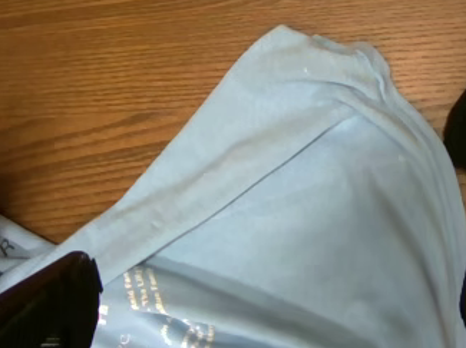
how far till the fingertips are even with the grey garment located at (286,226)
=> about 203 millimeters
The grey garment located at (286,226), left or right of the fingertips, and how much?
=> right by 3 millimeters
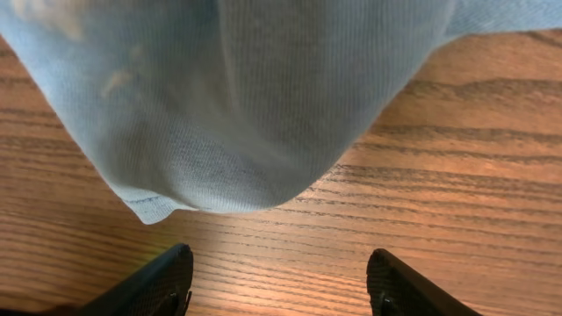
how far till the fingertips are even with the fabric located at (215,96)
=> about 16 millimeters
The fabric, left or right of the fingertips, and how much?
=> left by 19 millimeters
